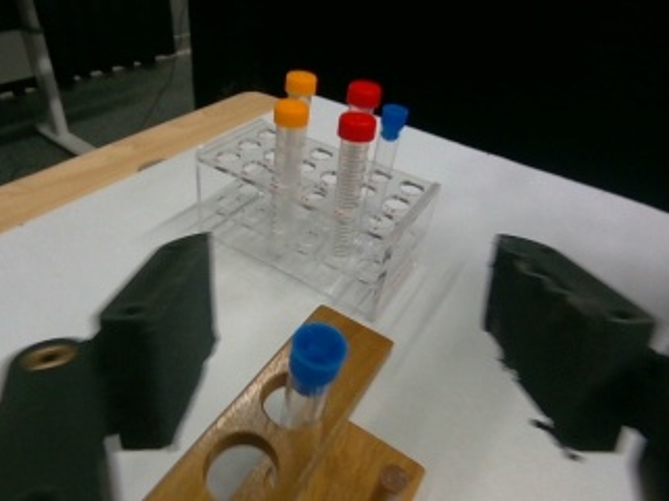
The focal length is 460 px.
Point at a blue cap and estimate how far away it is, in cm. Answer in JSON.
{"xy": [320, 347], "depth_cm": 13.1}
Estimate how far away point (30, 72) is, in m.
1.581
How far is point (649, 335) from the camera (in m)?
0.063
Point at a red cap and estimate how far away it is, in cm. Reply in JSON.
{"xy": [356, 126], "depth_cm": 24.6}
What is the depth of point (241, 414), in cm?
15.1
